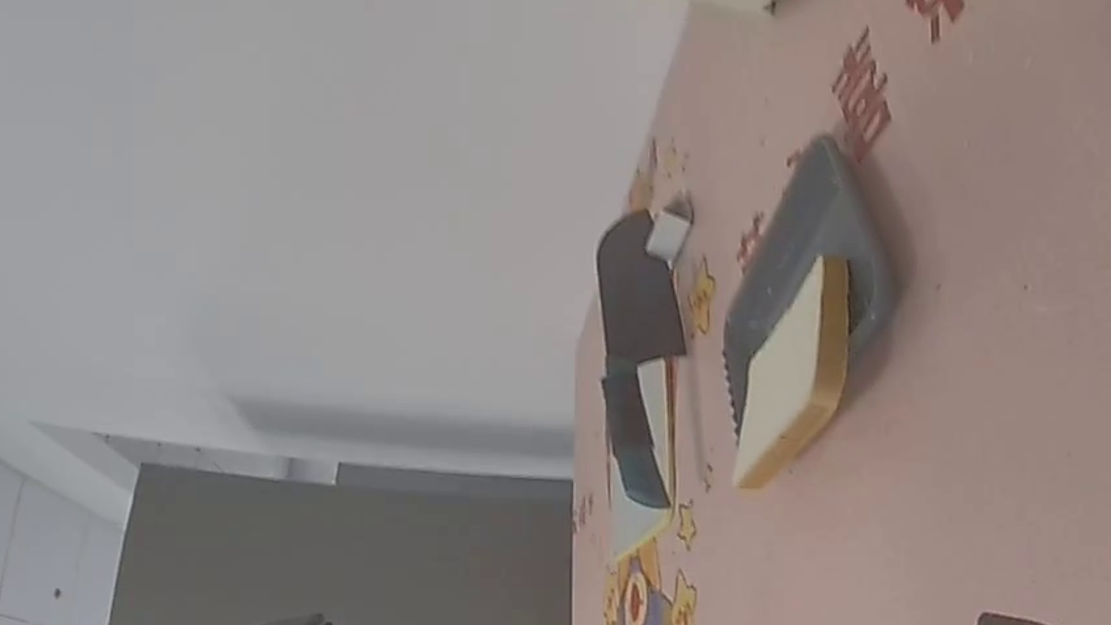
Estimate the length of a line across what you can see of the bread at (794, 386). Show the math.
Real size ~ 10.5 cm
Edge pixels: (779, 473), (817, 258)
Size in pixels = sqrt((817 - 779)**2 + (473 - 258)**2) = 218 px
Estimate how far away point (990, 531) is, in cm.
19.4
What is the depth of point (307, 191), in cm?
85.1
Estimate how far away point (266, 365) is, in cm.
127.4
